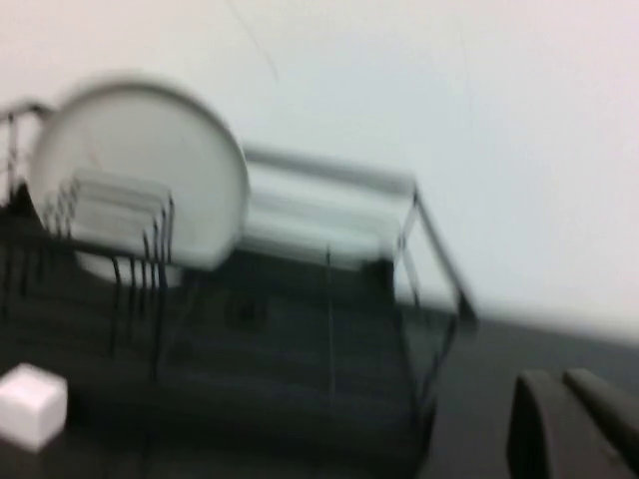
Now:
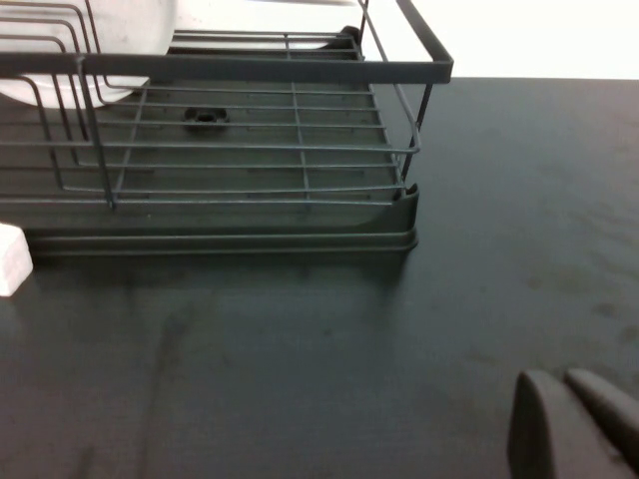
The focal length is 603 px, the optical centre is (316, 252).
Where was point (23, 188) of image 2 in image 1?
[78, 345]
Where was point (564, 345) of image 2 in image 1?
out of view
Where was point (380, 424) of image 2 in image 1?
out of view
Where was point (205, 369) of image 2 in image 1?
out of view
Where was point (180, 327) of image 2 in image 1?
out of view
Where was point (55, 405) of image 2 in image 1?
out of view
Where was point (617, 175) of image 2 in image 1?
hidden
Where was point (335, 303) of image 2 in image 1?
out of view
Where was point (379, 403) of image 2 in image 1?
out of view
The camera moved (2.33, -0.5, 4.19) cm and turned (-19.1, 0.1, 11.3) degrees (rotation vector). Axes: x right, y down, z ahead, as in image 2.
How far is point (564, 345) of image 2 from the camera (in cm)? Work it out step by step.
Match in image 1: out of view, so can't triangulate
Depth by eye ≈ 37.4 cm
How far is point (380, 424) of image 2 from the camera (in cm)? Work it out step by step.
Match in image 1: out of view, so can't triangulate
Depth by eye ≈ 32.1 cm
